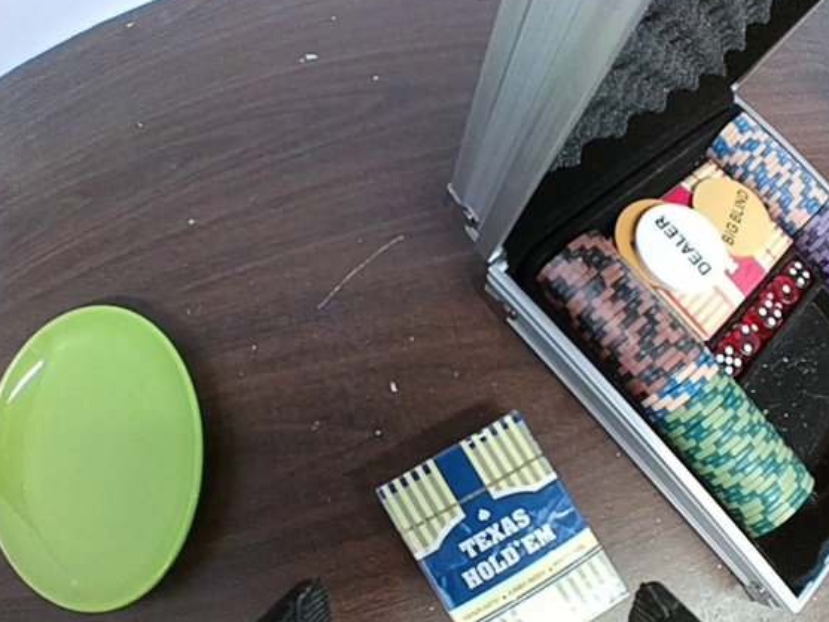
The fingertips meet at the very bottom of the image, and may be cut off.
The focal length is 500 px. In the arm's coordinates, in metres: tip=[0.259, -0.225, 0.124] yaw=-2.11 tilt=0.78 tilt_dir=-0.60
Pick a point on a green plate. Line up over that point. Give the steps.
Green plate: at (93, 430)
Going straight down, the gripper lands at: (464, 574)
Gap right in the image: about -0.190 m
Gap up in the image: about 0.049 m
Image right, in the arm's axes = (cos(yaw), sin(yaw)) = (cos(-2.11), sin(-2.11)) = (-0.513, -0.858)
Image up, in the arm's axes = (-sin(yaw), cos(yaw)) = (0.858, -0.513)
Move = gap right * image right + gap up * image up = -0.190 * (-0.513, -0.858) + 0.049 * (0.858, -0.513) = (0.140, 0.138) m
Goal = tip + move = (0.259, -0.225) + (0.140, 0.138) = (0.399, -0.087) m
Length of the move = sqrt(0.140^2 + 0.138^2) = 0.197 m
Lined up before the move (within 0.02 m)? 0.197 >= 0.02, so no
